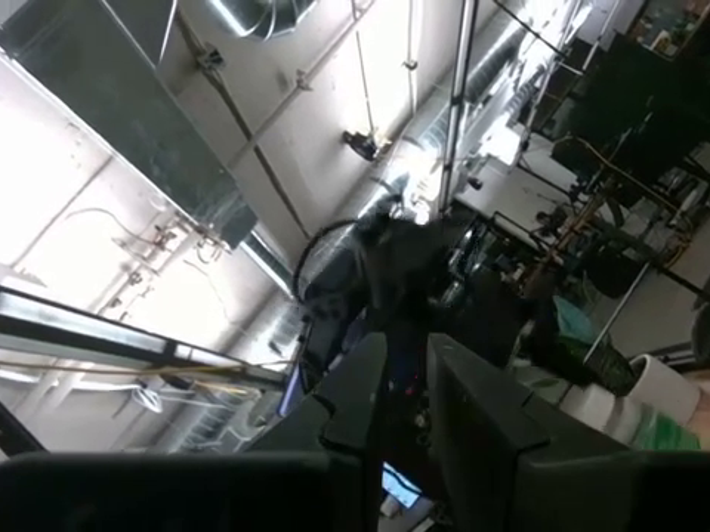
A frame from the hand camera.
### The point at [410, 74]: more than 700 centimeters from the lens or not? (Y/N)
N

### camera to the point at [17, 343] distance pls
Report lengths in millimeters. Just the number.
1664

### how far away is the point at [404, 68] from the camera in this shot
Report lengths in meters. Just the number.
4.362

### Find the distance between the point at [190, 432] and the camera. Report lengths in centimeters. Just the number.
423.6

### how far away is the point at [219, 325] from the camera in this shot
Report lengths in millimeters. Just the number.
4104

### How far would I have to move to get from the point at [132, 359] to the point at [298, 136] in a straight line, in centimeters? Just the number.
213.4

